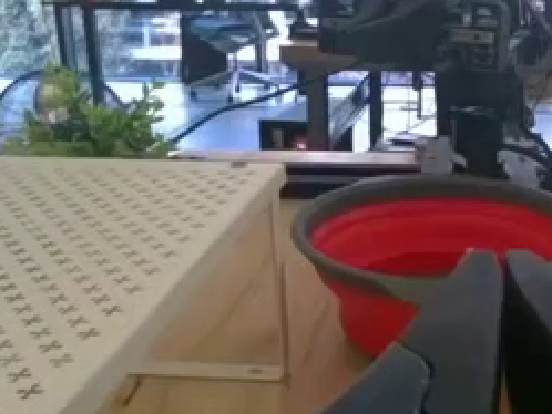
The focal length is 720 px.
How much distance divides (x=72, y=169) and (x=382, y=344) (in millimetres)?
209

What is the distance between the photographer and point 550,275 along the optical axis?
90 mm

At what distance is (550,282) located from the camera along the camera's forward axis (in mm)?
87

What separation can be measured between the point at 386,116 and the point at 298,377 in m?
2.938

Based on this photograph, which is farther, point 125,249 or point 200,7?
point 200,7

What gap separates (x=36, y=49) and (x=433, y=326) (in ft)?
16.843

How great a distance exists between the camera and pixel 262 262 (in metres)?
0.639

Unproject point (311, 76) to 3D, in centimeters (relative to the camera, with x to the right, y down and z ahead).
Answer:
(10.9, -38.6, 213.3)

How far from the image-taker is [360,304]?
0.446 m

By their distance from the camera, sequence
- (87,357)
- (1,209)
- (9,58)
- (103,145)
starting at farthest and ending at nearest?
(9,58) → (103,145) → (1,209) → (87,357)

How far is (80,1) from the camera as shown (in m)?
4.610

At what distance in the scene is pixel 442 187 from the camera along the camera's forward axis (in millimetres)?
556

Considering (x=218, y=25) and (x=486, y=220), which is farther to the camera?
(x=218, y=25)

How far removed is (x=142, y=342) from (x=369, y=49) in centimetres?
35.4

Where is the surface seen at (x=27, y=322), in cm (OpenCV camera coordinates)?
(-7.8, 3.7, 26.1)

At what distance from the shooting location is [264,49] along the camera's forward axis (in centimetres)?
433.1

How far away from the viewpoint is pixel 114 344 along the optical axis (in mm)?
244

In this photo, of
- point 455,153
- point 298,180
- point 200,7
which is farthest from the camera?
point 200,7

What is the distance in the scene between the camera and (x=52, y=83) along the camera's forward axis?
0.553 metres

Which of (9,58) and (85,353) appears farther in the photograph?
(9,58)

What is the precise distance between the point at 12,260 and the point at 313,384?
0.209 metres

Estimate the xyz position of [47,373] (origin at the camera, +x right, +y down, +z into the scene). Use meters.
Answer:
(-0.063, 0.047, 0.229)

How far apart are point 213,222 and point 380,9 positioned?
0.300m
